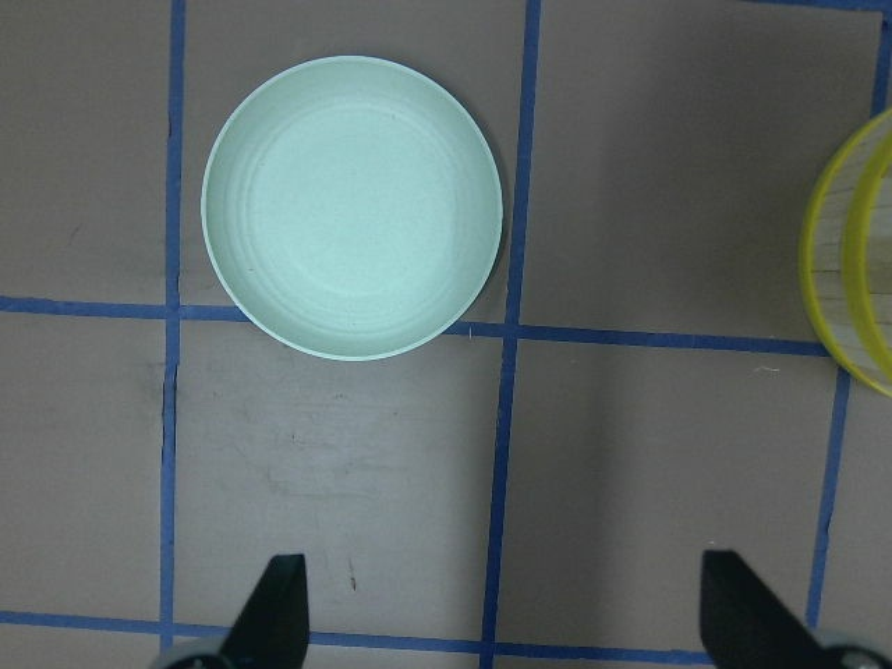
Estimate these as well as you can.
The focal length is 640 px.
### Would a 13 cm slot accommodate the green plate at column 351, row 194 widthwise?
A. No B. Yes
A

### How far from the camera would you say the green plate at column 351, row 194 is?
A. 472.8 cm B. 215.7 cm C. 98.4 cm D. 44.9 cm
D

